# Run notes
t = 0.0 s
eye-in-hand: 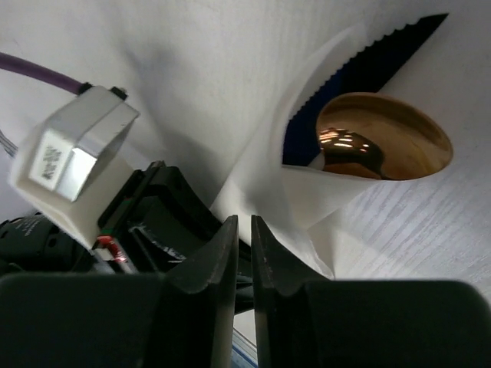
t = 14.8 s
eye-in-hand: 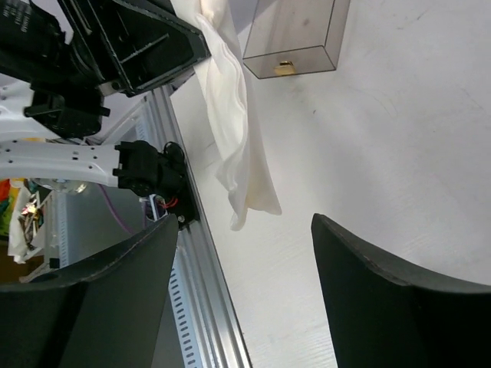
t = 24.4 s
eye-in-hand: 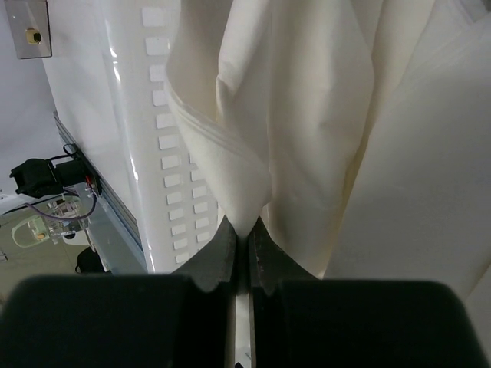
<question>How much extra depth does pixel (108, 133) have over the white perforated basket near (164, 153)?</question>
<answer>About 0.40 meters.</answer>
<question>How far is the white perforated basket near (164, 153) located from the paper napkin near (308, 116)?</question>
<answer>About 0.07 meters.</answer>
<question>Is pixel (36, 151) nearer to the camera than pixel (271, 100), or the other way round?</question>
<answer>Pixel (271, 100).</answer>
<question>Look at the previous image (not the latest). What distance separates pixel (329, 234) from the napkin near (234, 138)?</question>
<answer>About 0.10 meters.</answer>
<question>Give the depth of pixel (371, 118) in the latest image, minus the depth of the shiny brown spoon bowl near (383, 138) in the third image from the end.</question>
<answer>0.04 meters.</answer>
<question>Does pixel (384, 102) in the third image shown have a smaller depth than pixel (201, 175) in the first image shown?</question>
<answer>Yes.</answer>
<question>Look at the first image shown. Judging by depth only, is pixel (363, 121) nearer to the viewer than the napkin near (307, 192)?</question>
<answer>Yes.</answer>
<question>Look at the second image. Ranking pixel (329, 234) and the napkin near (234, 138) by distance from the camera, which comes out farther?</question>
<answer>The napkin near (234, 138).</answer>
